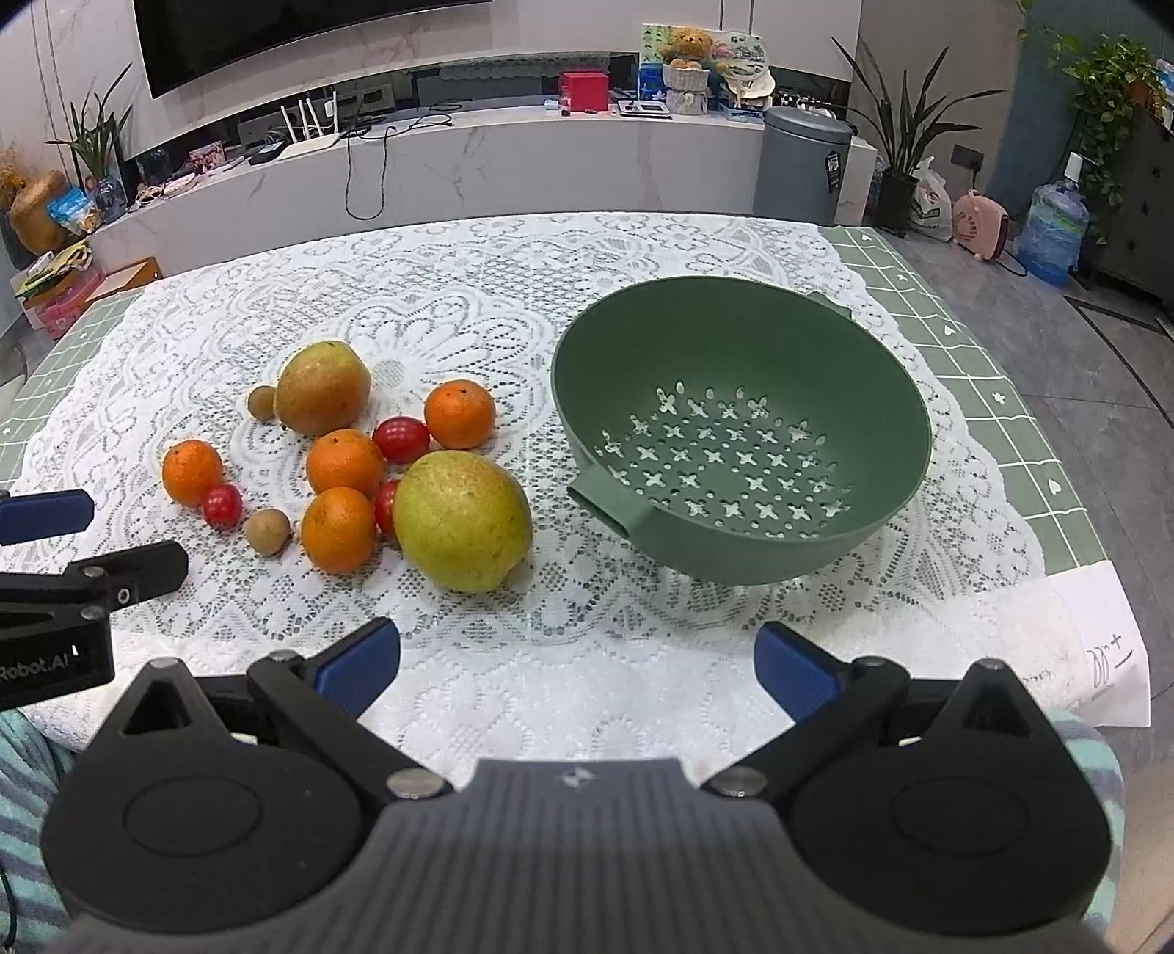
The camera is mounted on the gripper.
(1) If a tool sweeps the green colander rightward in the camera image, does the green colander get closer to the large green-yellow pomelo-like fruit near column 462, row 511?
Solution: no
(2) To get the small brown round fruit near column 266, row 531 out of the picture by the longest sideways route, do I slide it left or right?
Solution: right
(3) Suppose the large green-yellow pomelo-like fruit near column 462, row 511 and the green colander were shifted, keeping their distances from the camera, so it looked straight through both. Which would be at the back, the large green-yellow pomelo-like fruit near column 462, row 511 or the green colander?
Solution: the green colander
(4) If the green colander were pulled directly toward the small brown round fruit near column 266, row 531, would it move to the right or left in the image?
Solution: left
(5) Suppose the lens is sharp at the distance of the green colander. Is the large green-yellow pomelo-like fruit near column 462, row 511 blurry from being in front of the focus or behind the focus?
Solution: in front of the focus
